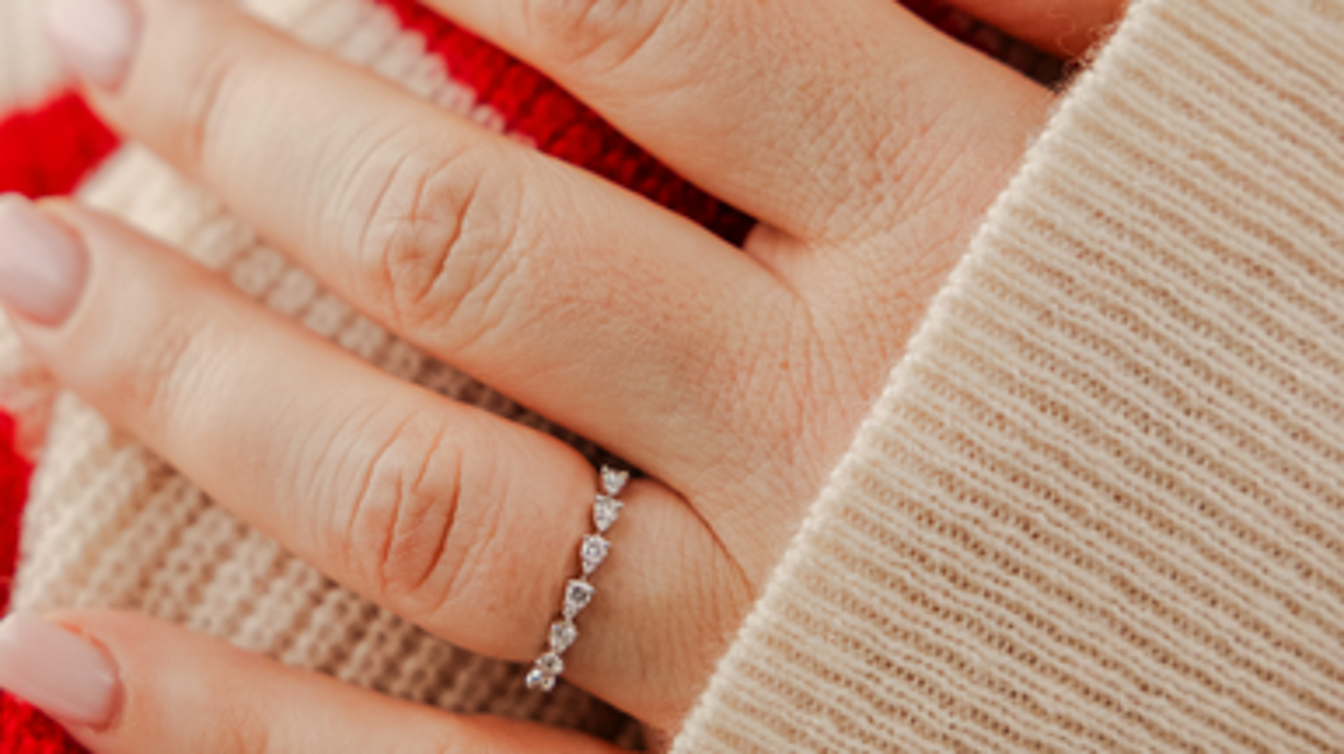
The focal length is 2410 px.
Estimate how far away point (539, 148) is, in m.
0.197
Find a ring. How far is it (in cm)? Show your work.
Pixel: (581, 584)
Opposite edges: (542, 689), (623, 469)
Apparent size = √((623 - 542)² + (689 - 469)²) = 234 px
Actual size ≈ 1.9 cm
Distance from the camera = focal length · actual size / apparent size = 2410 · 1.9 / 234 = 19.6 cm
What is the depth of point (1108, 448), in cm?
18.0
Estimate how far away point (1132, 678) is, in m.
0.181
